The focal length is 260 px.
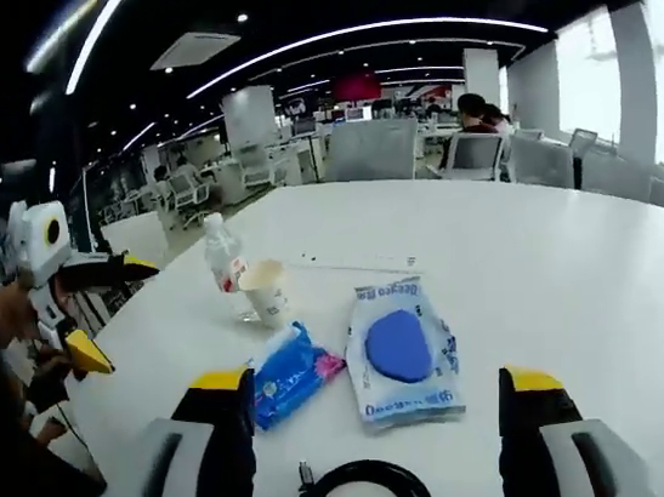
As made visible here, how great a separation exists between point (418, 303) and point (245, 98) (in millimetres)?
5606

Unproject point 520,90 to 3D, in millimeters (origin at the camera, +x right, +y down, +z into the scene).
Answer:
(3469, -3196, 3261)

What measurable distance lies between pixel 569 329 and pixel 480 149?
1710mm

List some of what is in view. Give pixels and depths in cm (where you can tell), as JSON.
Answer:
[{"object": "blue lid", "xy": [399, 349], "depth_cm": 28.7}, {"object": "clear water bottle", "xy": [225, 264]}, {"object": "paper cup", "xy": [265, 292], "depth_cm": 34.7}, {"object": "power strip", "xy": [338, 266], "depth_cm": 50.7}, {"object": "blue tissue pack", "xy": [287, 372], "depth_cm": 27.8}]

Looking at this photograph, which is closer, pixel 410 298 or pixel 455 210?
pixel 410 298

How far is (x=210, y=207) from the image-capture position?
396.2cm

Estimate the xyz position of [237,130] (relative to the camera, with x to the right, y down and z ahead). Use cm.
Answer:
(-206.4, -245.2, 472.7)

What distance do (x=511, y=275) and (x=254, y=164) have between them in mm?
3239

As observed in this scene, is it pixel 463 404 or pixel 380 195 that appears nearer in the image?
pixel 463 404

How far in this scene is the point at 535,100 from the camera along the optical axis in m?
2.776

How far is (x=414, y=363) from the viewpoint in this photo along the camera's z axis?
0.266 metres

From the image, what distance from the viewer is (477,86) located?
3981 mm

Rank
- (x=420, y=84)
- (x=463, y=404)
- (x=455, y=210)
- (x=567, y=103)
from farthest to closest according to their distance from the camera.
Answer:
(x=420, y=84)
(x=567, y=103)
(x=455, y=210)
(x=463, y=404)

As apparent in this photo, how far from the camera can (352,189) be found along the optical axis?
37.64 inches

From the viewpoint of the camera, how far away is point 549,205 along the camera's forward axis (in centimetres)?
58.0

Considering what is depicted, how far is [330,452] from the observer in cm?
20.0

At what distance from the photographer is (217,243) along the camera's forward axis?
0.356m

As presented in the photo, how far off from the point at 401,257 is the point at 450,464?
15.14 inches
